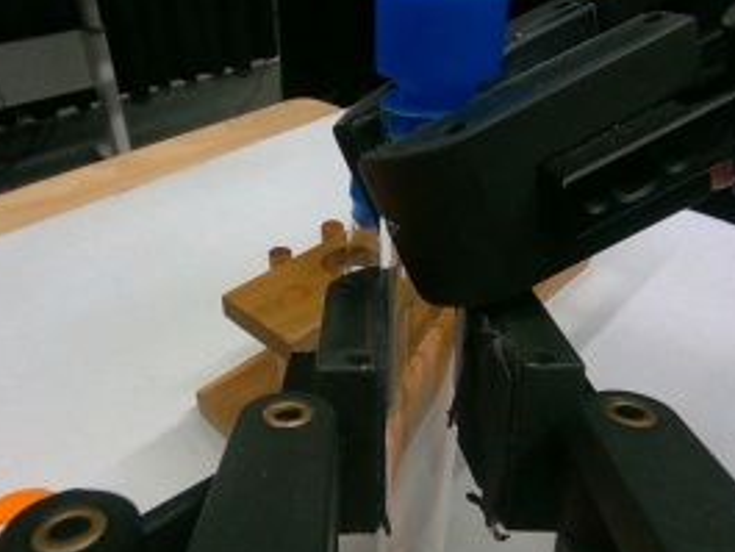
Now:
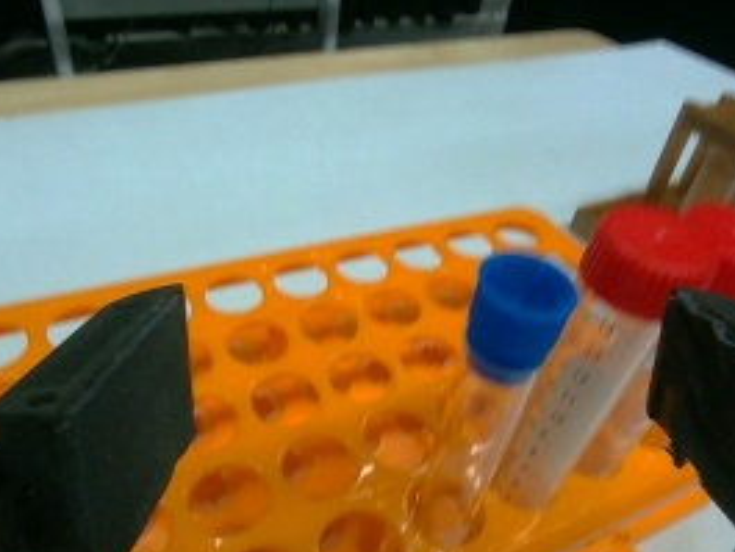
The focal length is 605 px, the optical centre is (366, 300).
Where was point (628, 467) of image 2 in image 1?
out of view
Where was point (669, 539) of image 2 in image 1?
out of view
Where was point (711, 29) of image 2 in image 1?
hidden
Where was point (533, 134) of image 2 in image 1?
[193, 271]
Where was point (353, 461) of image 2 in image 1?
out of view
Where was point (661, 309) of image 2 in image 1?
on the gripper
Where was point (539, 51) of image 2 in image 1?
[246, 136]
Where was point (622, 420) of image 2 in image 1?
out of view
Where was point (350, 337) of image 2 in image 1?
out of view
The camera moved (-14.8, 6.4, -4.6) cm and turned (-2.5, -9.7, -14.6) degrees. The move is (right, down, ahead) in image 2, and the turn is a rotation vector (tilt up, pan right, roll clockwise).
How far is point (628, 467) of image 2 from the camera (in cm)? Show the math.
Same point in image 1: out of view, so can't triangulate
Depth by eye ≈ 15.7 cm
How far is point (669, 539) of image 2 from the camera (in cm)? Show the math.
Same point in image 1: out of view, so can't triangulate
Depth by eye ≈ 19.7 cm
